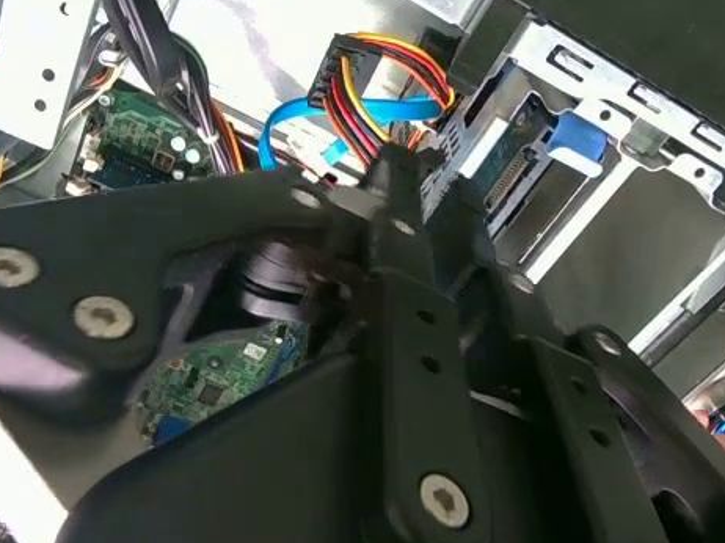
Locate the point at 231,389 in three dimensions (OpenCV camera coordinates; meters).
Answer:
(-0.092, 0.083, 0.446)

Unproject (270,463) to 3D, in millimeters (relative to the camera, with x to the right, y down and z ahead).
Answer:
(-10, 20, 68)

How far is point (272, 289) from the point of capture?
0.348 feet

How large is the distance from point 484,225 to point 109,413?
97 millimetres

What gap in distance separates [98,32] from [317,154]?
104 millimetres

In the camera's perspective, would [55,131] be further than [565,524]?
Yes

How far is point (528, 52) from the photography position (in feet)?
0.500

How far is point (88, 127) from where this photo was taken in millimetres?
331

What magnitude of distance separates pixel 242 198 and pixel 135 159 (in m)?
0.268

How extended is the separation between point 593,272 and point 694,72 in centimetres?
14.8

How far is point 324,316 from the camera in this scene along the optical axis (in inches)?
4.30

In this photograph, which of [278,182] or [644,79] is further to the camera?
[644,79]

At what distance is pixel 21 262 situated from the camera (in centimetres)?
7.1

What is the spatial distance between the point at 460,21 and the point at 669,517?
0.115 metres

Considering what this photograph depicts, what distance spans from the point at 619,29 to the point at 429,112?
100 mm

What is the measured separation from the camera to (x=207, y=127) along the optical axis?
0.268 m

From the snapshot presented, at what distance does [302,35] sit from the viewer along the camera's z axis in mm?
317

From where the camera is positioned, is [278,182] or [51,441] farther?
[278,182]

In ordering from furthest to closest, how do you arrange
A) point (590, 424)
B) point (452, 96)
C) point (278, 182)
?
point (452, 96) → point (278, 182) → point (590, 424)

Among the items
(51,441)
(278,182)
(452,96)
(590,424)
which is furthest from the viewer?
(452,96)

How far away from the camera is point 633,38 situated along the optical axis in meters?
0.144

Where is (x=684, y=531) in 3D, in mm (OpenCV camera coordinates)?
(49, 40, 95)

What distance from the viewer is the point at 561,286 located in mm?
307
